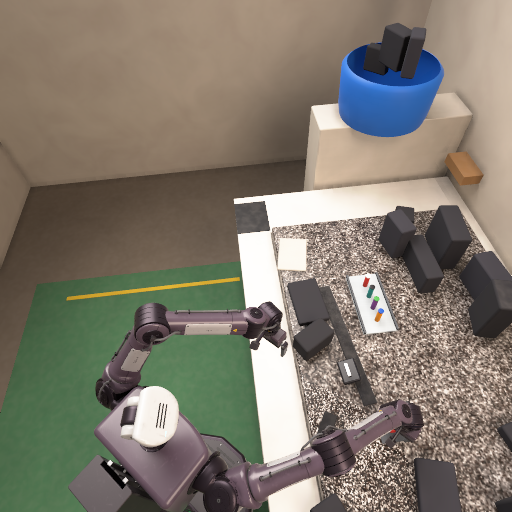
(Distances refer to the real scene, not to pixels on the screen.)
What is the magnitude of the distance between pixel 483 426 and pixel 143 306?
129.0 centimetres

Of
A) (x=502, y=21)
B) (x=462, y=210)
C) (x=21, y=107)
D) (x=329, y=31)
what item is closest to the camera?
(x=502, y=21)

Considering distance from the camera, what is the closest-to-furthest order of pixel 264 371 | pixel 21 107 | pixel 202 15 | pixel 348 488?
pixel 348 488 < pixel 264 371 < pixel 202 15 < pixel 21 107

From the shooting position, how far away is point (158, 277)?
280.6cm

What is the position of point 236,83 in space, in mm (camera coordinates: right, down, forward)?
(-151, -1339, 2930)

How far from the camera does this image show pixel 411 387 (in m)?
1.476

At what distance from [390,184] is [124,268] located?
1977mm

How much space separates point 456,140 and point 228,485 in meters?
2.052

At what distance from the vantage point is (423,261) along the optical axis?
5.518 feet

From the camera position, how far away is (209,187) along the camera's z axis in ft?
11.133

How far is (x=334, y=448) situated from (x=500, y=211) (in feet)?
5.075

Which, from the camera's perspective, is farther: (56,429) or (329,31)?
(329,31)

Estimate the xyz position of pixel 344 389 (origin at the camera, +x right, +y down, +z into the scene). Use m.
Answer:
(0.347, 0.523, 1.479)

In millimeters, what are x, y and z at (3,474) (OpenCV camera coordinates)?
(-1369, 1185, 2046)

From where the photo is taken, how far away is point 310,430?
140.1 centimetres

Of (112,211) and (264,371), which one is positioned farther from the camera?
(112,211)

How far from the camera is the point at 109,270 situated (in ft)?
9.398

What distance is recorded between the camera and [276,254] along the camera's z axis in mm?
1928

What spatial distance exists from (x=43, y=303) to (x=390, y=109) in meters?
2.557

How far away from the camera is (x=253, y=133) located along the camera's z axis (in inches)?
129.95

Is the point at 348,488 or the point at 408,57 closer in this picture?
the point at 348,488

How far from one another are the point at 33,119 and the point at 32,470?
8.133 ft

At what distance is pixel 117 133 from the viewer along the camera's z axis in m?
3.149
